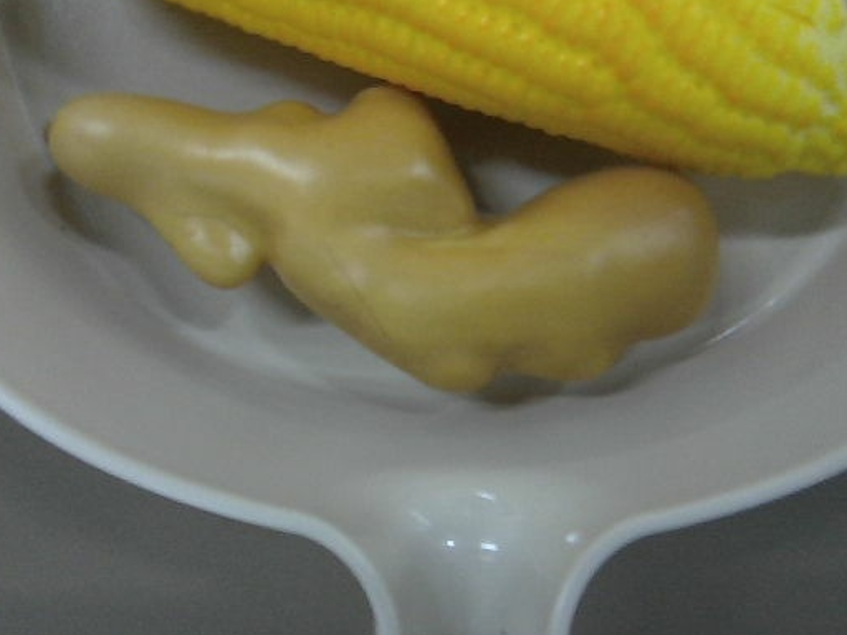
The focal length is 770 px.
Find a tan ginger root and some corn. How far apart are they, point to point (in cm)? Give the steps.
Tan ginger root: pixel (353, 199), depth: about 14.7 cm
Corn: pixel (717, 78), depth: about 14.0 cm
Offset across the image: about 7.0 cm
Depth offset = 14.7 - 14.0 = 0.7 cm
Straight-line distance = sqrt(offset across the image^2 + depth offset^2) = sqrt(7.0^2 + 0.7^2) = 7.0 cm
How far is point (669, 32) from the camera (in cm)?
13.6
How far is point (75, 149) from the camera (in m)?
0.15
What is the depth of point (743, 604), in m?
0.21
